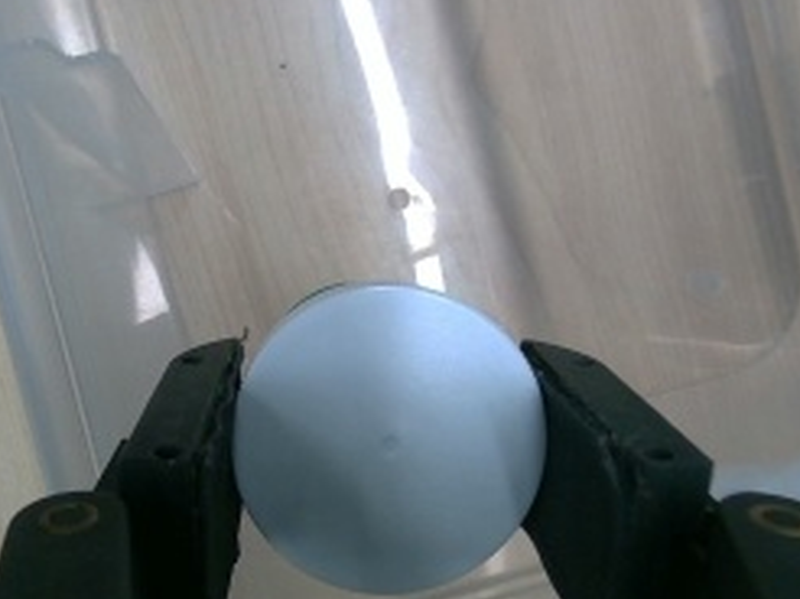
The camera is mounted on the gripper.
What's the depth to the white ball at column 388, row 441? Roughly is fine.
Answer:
Around 9 centimeters
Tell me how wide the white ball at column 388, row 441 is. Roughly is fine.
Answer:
Around 4 centimeters
